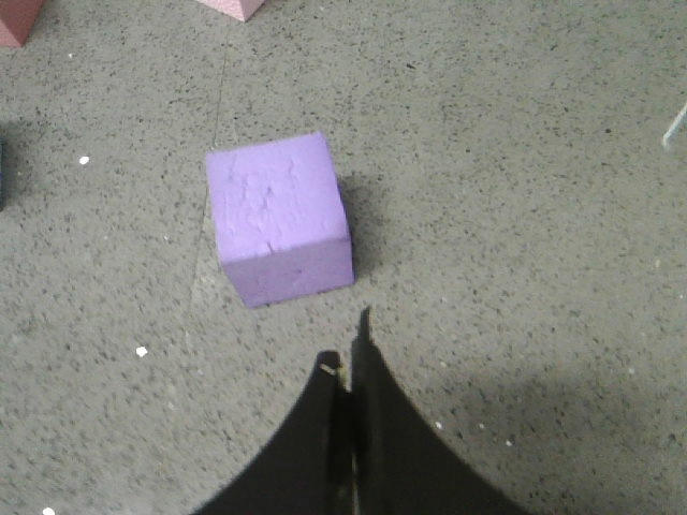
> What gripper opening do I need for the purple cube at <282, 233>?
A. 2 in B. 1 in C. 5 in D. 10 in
A.
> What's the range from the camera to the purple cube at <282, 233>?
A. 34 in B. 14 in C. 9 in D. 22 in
C.
